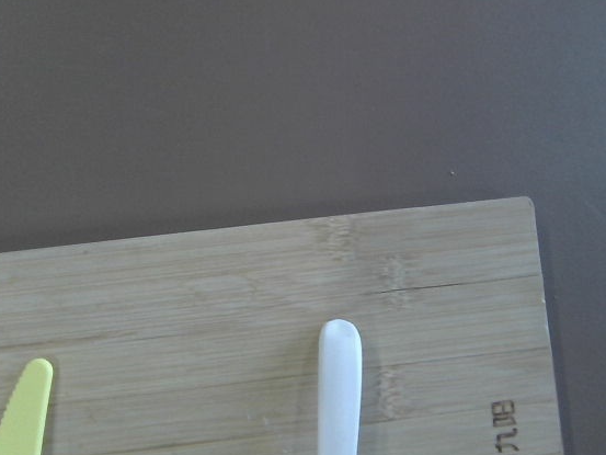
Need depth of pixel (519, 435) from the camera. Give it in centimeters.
Maybe 21.4 centimeters.
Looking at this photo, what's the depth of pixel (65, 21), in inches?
Close to 9.1 inches.
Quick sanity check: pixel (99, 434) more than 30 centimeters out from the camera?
Nope
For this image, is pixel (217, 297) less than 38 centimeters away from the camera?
Yep
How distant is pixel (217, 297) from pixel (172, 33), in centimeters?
~12.2 centimeters
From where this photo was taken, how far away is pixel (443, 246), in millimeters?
It's about 217 millimeters away.
